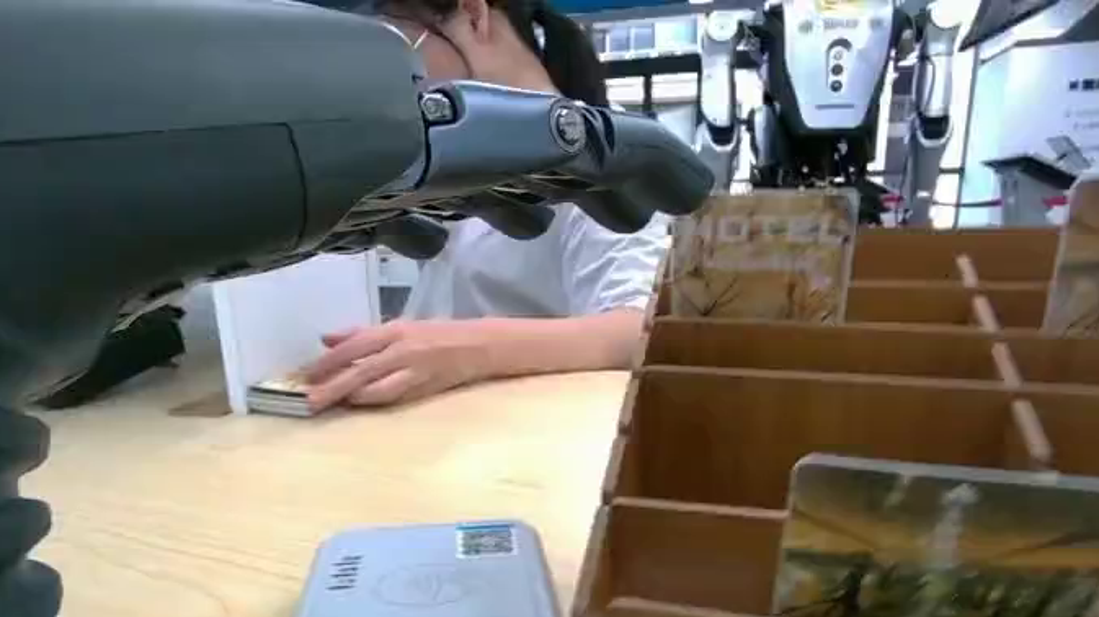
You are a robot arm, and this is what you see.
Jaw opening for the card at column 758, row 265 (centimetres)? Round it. 5 cm
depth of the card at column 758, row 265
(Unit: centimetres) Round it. 21 cm
